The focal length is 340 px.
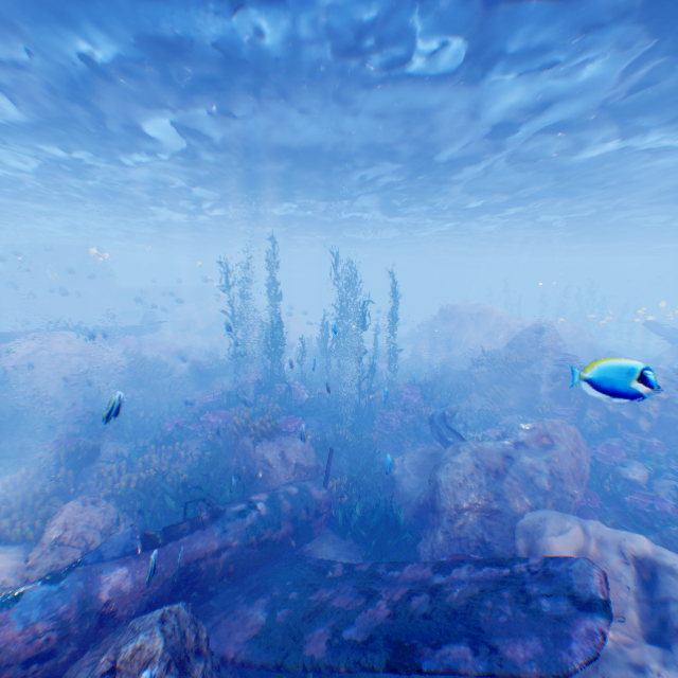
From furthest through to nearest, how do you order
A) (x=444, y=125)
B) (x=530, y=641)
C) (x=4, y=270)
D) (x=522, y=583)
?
(x=4, y=270), (x=444, y=125), (x=522, y=583), (x=530, y=641)

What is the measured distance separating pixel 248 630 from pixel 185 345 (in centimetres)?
2880

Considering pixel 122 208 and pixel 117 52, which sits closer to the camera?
pixel 117 52

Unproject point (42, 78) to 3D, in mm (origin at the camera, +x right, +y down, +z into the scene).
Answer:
(-9581, -8415, 10969)

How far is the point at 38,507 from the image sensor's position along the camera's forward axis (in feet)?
28.1

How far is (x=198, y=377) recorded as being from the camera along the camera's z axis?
21812mm

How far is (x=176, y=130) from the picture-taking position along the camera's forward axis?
14367 millimetres

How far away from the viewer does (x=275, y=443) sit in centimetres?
1118

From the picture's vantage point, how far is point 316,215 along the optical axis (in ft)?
96.8

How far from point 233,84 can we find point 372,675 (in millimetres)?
15316

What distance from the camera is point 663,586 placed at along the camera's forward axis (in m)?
5.36

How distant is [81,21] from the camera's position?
28.2 feet

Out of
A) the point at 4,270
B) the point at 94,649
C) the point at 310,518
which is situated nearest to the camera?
the point at 94,649

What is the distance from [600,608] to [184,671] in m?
4.58

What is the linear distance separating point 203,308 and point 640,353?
156ft

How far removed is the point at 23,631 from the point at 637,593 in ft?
28.9

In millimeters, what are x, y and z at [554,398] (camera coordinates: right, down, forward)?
(9773, 2713, 15367)

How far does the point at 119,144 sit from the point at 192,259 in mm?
58808

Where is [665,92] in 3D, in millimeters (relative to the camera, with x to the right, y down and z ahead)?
(10755, -8106, 11156)

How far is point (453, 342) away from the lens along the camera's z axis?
27188 millimetres

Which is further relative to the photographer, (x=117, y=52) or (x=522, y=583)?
(x=117, y=52)

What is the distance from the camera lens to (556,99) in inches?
457

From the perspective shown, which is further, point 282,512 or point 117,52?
point 117,52
